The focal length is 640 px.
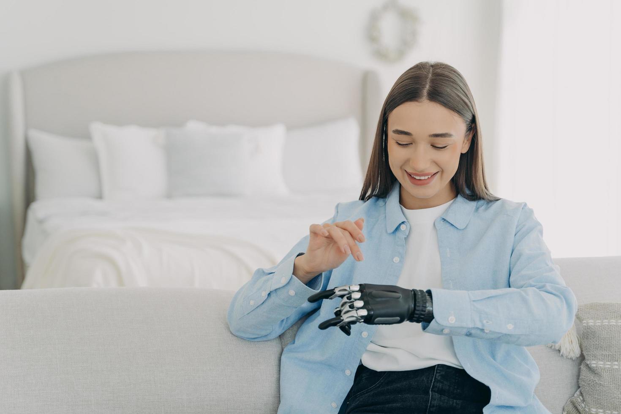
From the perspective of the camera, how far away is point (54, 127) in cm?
401

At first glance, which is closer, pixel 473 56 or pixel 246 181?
pixel 246 181

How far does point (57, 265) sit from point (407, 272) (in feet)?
5.37

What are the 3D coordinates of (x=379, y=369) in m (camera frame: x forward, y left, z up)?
(1.29, -0.14, -0.33)

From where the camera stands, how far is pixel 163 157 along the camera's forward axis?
3.87 metres

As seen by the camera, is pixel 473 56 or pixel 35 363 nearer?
pixel 35 363

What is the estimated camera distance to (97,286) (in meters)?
2.24

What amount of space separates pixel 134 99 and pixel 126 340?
3.03 m

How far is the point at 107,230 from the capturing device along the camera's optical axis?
2.55 m

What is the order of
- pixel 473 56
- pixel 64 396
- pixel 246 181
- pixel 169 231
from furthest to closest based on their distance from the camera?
pixel 473 56 → pixel 246 181 → pixel 169 231 → pixel 64 396

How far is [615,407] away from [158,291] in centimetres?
105

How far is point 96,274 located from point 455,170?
4.69ft

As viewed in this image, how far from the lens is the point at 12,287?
4.04 meters

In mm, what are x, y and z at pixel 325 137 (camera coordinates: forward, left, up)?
(4195, -102, 461)

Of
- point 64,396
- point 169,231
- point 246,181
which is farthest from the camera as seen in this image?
point 246,181

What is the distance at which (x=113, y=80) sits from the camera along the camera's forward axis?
4070 mm

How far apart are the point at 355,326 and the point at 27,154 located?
328 cm

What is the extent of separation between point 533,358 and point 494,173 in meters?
3.32

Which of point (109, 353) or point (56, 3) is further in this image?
point (56, 3)

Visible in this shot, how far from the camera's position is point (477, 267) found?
129cm

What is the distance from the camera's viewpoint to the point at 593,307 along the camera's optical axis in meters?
1.50

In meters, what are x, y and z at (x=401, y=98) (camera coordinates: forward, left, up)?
(1.33, -0.19, 0.23)

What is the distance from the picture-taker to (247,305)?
4.34 ft
